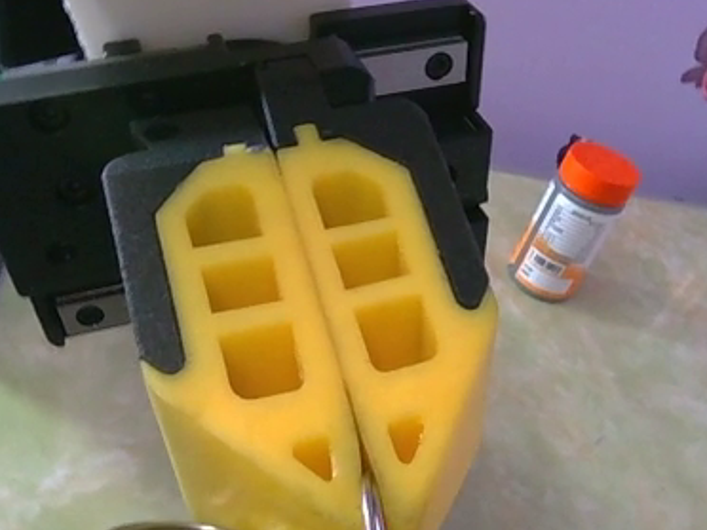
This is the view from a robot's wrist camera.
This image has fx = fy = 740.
Q1. Between the spot at pixel (177, 432) and the spot at pixel (698, 295), which is at greater depth?
a. the spot at pixel (177, 432)
b. the spot at pixel (698, 295)
A1. b

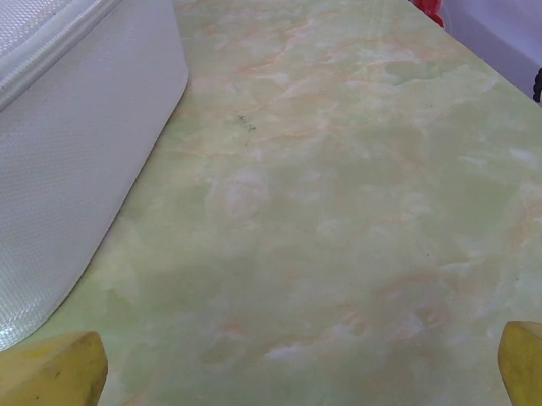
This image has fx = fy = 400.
Q2. Between the spot at pixel (450, 253) and the spot at pixel (499, 107), which is at greater depth?
a. the spot at pixel (450, 253)
b. the spot at pixel (499, 107)
A2. b

